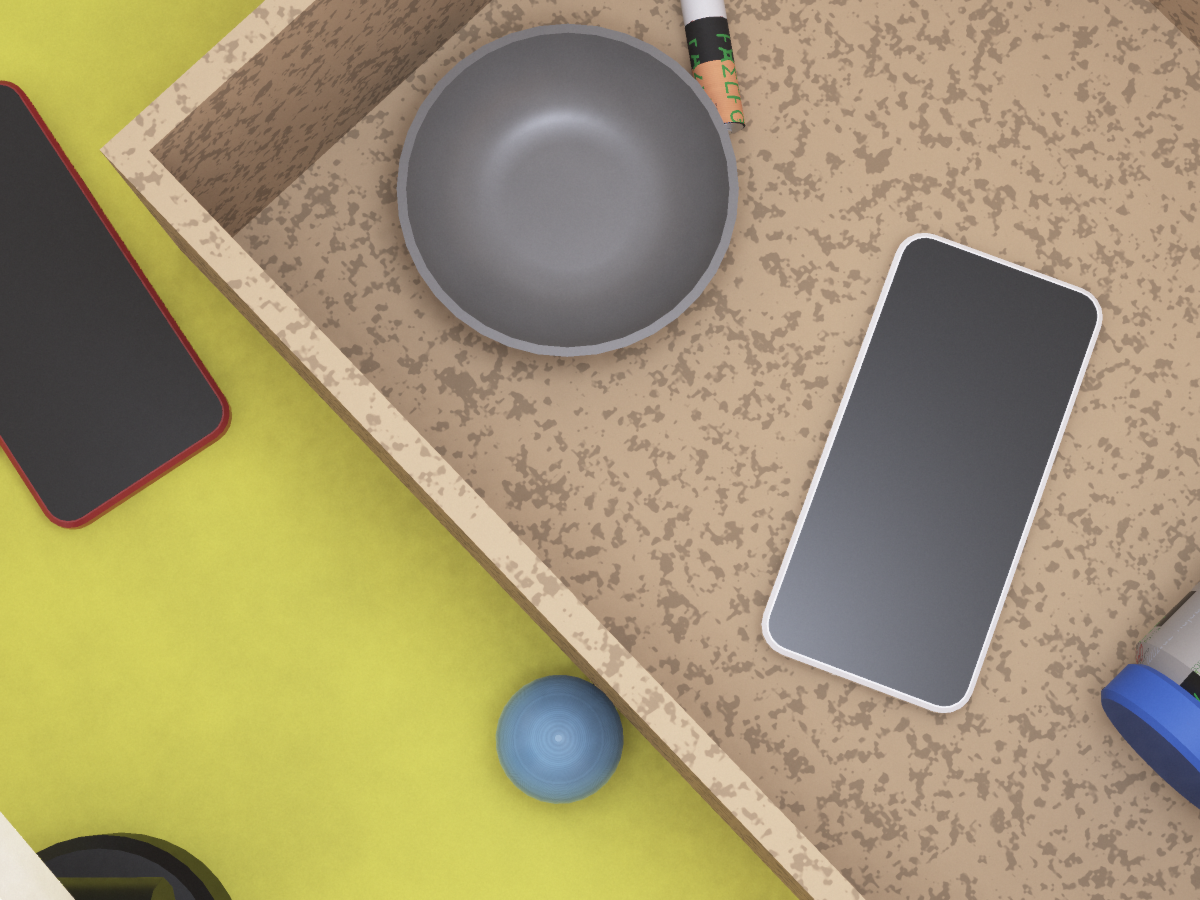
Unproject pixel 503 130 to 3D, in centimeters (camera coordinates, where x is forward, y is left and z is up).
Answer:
(73.6, 3.2, 10.5)

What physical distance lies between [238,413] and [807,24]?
22.8 centimetres

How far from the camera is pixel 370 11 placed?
66.8 centimetres

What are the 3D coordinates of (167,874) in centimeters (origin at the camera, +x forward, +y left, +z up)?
(67.6, 13.0, -12.8)

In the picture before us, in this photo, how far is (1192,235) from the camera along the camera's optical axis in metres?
0.736

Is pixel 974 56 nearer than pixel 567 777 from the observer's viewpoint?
No

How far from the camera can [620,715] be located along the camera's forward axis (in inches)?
28.24

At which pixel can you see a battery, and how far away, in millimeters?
(713, 58), 730 millimeters

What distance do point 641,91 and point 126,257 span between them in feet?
0.578

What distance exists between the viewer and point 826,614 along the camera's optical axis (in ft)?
2.331

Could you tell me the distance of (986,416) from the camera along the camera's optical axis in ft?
2.361

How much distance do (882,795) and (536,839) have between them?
11.1 centimetres

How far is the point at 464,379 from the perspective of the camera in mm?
730

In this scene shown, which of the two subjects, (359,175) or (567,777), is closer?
(567,777)

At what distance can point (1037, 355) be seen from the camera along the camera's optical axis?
2.370 ft

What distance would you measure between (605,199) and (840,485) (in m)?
0.121

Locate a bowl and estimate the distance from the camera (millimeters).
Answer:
[567,190], 735 millimeters

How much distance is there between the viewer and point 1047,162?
0.740m
